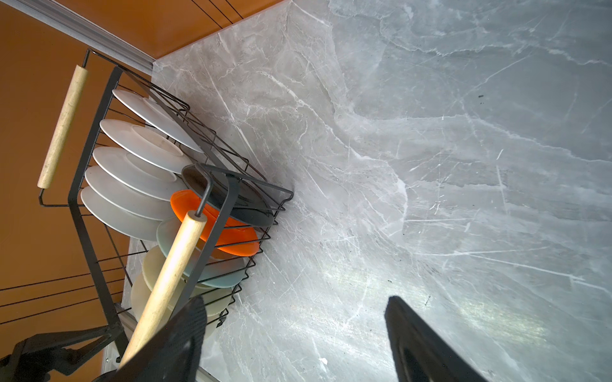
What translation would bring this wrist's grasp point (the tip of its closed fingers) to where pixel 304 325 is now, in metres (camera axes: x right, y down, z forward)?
(0.010, 0.157, 0.243)

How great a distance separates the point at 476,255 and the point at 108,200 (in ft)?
1.783

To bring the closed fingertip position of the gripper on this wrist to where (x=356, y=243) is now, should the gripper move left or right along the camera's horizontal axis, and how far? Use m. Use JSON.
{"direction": "right", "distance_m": 0.084}

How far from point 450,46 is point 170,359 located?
382mm

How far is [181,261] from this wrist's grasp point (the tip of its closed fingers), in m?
0.148

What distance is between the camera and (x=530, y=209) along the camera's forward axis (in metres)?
0.224

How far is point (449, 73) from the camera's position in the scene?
0.273 metres

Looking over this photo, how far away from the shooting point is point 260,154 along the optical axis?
1.366 ft

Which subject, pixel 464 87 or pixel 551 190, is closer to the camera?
pixel 551 190

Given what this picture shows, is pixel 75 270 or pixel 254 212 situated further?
pixel 75 270

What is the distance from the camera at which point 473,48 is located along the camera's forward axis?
0.263 m

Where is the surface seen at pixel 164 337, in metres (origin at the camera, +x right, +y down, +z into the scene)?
(-0.042, 0.045, 0.068)

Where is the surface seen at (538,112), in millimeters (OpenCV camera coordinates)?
(255, -72, 228)

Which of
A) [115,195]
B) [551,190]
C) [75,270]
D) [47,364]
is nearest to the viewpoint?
[551,190]

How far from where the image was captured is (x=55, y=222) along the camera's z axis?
56.2 cm

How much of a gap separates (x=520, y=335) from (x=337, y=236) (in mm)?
210

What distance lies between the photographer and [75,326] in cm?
60.1

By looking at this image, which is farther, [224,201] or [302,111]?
[302,111]

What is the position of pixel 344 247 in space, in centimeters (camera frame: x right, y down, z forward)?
(6.8, 8.6, 31.7)

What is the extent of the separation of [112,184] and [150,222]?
90 mm

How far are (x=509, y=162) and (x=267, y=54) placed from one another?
16.51 inches

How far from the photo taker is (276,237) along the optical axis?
37.9 cm

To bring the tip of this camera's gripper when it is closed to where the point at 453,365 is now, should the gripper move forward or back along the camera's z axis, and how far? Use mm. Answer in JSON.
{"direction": "back", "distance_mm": 33}

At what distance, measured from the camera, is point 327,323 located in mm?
318

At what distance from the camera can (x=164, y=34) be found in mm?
594

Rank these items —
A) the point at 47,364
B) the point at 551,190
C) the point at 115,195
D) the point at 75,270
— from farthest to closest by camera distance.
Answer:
the point at 75,270 > the point at 115,195 > the point at 47,364 > the point at 551,190

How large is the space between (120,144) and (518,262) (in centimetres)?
55.7
